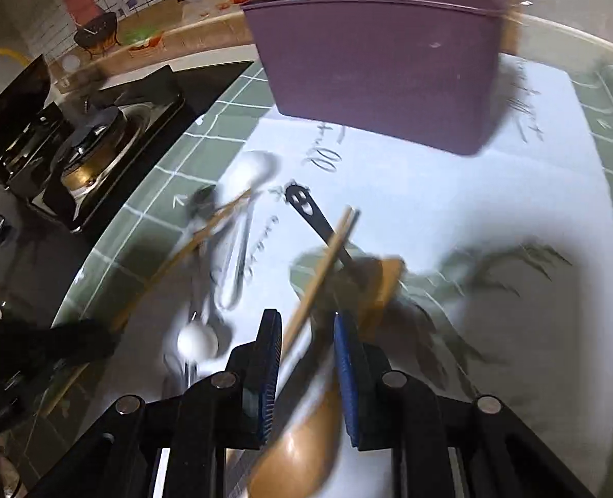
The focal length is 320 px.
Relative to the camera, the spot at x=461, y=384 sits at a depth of 128 mm.
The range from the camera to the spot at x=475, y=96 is 156 mm.
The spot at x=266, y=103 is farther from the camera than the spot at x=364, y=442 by 214 mm.
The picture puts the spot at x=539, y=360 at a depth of 120 mm.
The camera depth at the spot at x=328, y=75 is 203 mm.
